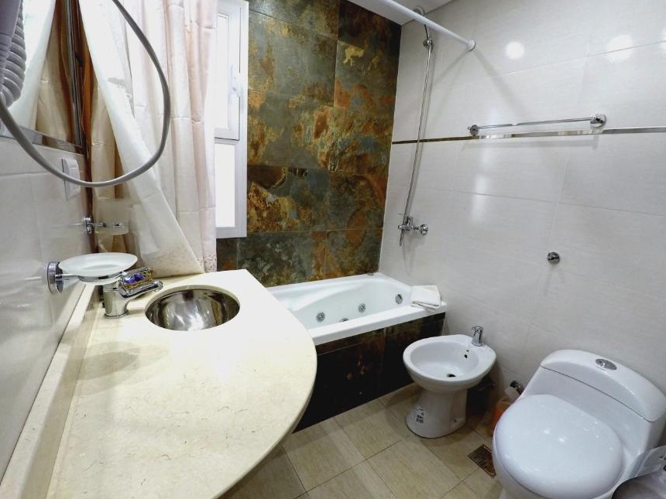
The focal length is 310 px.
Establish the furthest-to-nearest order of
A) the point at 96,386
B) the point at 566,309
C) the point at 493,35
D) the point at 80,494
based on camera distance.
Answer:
the point at 493,35
the point at 566,309
the point at 96,386
the point at 80,494

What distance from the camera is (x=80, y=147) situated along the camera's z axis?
1251mm

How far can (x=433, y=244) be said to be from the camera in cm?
215

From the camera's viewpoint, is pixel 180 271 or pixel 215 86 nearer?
pixel 180 271

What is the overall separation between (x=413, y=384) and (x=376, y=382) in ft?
1.14

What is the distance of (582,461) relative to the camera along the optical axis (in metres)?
1.03

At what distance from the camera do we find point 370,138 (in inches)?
93.9

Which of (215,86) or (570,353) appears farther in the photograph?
(215,86)

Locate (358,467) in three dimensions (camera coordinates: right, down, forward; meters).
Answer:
(0.13, 1.04, 1.46)

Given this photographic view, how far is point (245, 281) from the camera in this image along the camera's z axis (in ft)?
4.64

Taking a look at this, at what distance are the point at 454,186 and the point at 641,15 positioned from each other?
3.40ft

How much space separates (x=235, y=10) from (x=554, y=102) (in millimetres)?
1778

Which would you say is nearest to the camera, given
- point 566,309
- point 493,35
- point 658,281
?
point 658,281

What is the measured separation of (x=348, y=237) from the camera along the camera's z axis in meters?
2.49

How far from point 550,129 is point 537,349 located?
3.67 feet

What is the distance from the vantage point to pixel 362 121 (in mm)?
2324

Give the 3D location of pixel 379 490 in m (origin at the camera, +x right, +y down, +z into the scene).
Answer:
(0.21, 1.07, 1.36)

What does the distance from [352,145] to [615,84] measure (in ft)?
4.87

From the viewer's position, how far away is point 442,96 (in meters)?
2.03

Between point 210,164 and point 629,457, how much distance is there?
6.99 feet

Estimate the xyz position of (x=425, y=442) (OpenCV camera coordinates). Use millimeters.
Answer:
(498, 1030, 1620)

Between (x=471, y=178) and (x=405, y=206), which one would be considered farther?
(x=405, y=206)

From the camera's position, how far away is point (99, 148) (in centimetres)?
133
